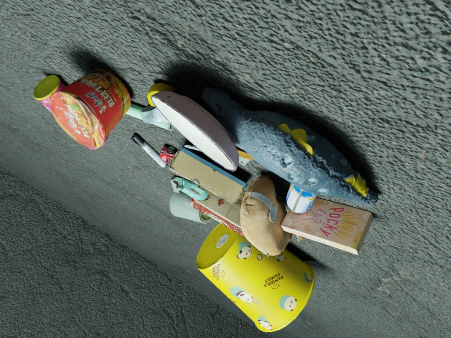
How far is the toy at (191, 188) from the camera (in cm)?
109.8
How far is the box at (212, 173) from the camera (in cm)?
109.5
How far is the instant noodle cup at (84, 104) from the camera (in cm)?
99.0
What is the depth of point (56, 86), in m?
1.166
